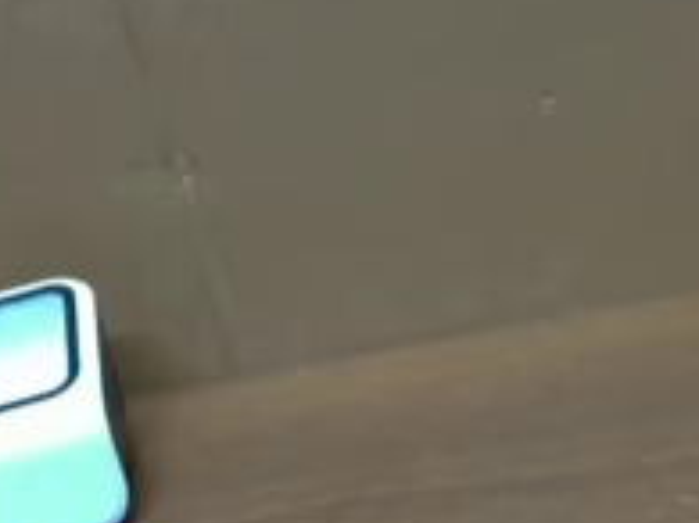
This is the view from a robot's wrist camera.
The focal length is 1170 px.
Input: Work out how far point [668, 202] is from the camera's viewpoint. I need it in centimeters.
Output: 61.0 centimeters, roughly.
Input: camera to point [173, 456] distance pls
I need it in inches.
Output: I'd estimate 23.0 inches.
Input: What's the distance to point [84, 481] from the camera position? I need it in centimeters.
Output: I'd estimate 51.6 centimeters.
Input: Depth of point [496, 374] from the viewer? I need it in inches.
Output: 23.1 inches from the camera.
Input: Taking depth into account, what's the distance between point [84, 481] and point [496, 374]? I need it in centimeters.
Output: It comes to 21.0 centimeters.
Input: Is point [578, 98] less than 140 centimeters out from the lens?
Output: Yes
